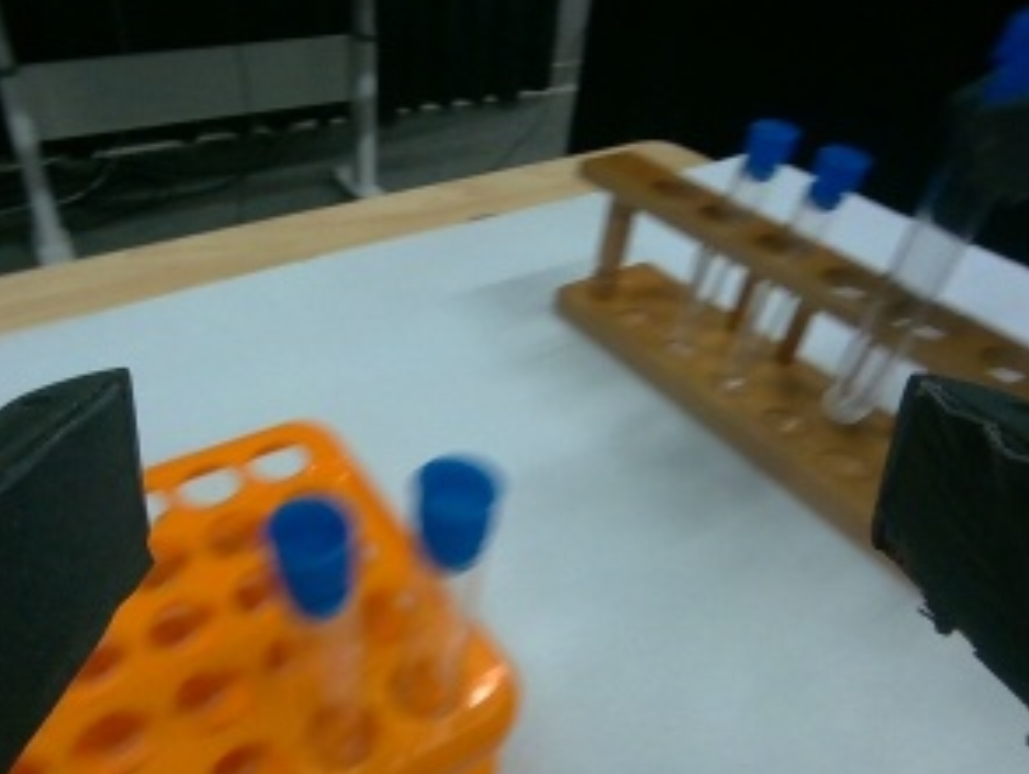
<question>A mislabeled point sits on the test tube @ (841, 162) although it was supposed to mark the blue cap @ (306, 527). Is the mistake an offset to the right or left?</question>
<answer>right</answer>
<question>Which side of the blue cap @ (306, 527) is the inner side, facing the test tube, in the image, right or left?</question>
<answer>right</answer>
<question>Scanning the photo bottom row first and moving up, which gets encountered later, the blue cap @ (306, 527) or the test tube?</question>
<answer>the test tube</answer>
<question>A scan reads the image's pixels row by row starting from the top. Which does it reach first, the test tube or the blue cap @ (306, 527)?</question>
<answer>the test tube</answer>
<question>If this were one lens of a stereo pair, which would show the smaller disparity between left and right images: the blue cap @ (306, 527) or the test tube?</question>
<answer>the test tube</answer>
